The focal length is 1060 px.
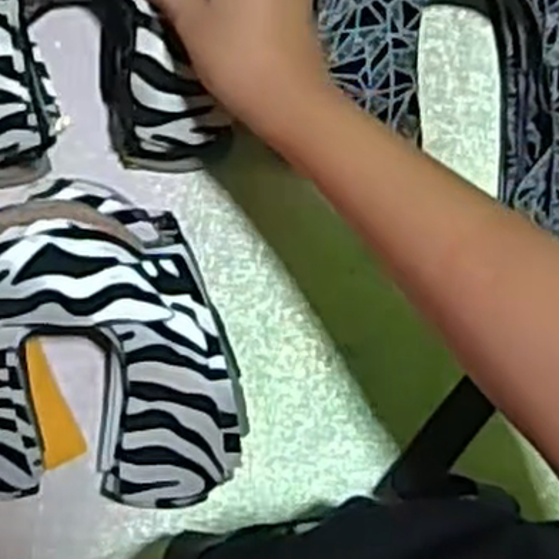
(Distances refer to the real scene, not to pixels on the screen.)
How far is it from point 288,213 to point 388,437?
13.6cm

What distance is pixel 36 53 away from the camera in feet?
1.87

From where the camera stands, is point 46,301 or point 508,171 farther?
point 508,171

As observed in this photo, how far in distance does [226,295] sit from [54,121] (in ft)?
0.43

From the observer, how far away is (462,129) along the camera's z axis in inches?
23.78

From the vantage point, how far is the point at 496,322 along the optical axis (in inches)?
15.46

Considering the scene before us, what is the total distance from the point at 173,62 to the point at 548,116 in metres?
0.20

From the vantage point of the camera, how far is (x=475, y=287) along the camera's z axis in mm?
400

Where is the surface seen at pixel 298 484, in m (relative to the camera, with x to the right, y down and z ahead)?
(0.010, 0.111, 0.579)

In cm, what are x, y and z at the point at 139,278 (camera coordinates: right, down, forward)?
(-6.9, 0.0, 51.6)

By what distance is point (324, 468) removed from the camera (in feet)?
1.90

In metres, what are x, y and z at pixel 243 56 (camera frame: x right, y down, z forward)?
(-0.016, -0.101, 0.476)

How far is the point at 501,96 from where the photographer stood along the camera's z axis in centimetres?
60.3

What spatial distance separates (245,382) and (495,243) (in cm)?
21.5

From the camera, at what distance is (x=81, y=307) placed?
0.51m

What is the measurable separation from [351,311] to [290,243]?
0.169 ft

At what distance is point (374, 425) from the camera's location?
23.03 inches

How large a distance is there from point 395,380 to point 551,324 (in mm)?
211

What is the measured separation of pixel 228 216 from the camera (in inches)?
23.40
